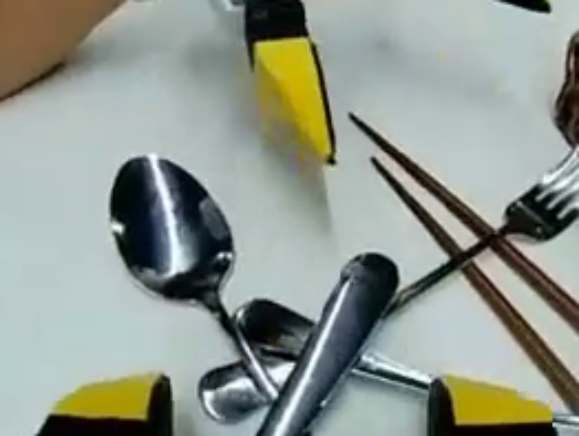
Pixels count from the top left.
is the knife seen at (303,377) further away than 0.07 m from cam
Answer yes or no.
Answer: yes
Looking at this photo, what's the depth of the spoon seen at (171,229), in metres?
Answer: about 0.175 m
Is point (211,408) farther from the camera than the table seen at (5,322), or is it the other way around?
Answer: the table seen at (5,322)
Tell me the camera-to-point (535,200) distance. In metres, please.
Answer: about 0.191 m
